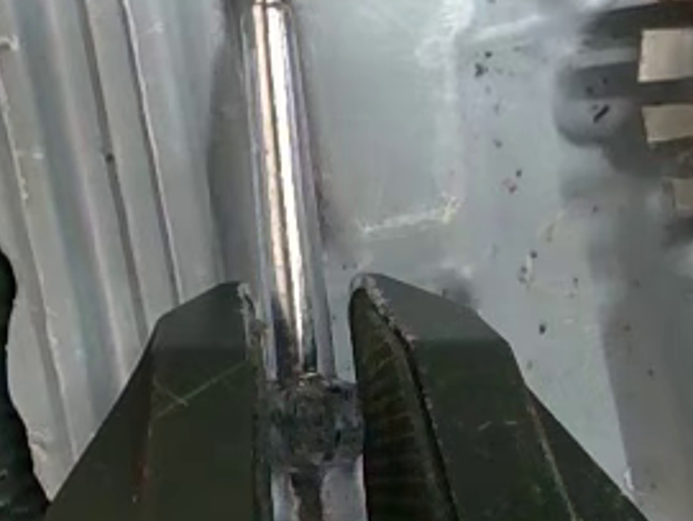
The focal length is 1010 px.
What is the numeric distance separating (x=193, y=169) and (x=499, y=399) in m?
0.047

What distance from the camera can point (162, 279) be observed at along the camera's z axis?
10.8cm

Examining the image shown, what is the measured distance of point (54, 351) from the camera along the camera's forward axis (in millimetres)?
107

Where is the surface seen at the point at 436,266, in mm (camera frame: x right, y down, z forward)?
(10, 1, 119)

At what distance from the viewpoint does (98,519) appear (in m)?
0.066

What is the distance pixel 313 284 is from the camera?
0.107m

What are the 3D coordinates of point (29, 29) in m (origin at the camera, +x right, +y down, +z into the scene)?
(-0.035, -0.025, 0.106)

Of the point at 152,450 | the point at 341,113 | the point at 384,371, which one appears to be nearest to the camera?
the point at 152,450

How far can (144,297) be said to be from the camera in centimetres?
10.7

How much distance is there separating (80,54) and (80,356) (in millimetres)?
33

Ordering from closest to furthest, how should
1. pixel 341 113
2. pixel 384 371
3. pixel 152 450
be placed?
pixel 152 450
pixel 384 371
pixel 341 113

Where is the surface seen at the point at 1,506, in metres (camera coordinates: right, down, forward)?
(-0.038, 0.027, 0.108)

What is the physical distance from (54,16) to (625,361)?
0.251ft

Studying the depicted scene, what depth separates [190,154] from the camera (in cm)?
10.9

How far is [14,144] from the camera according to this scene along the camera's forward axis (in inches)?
4.17

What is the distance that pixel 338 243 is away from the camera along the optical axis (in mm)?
113

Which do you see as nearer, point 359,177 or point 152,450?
point 152,450

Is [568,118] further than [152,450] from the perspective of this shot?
Yes

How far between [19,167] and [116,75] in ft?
0.048

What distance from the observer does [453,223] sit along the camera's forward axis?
11.5cm

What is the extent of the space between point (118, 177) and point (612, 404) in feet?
0.208
